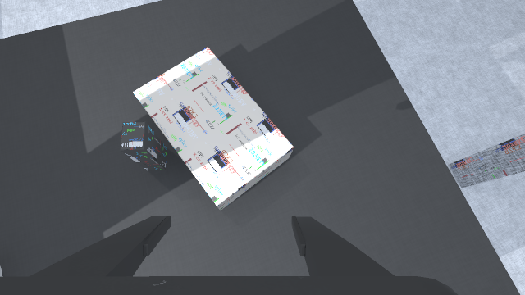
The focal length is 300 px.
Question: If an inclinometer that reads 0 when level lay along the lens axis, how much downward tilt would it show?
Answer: 71°

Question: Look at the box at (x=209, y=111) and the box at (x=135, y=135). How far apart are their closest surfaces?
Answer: 7 millimetres

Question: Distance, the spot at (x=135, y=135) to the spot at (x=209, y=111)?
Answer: 89 millimetres

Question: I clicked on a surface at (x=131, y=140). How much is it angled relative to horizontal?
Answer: 0°

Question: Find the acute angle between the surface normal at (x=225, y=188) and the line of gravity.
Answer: 0°

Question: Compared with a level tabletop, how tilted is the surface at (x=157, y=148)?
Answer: 90°

